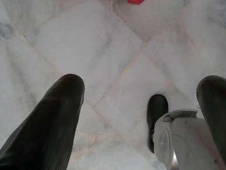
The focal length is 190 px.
Report the depth value at pixel (20, 13). Tell me briefly. -> 69.8 cm or so.
So how far away from us is the marble floor near (117, 42) in this picture? Tell me briefly. -> About 64.2 cm.
Can you measure the marble floor near (117, 42) to pixel (26, 0)? Tell me briefly. -> I get 37.5 cm.
camera to pixel (34, 81) longer than camera to pixel (164, 139)? -> Yes.
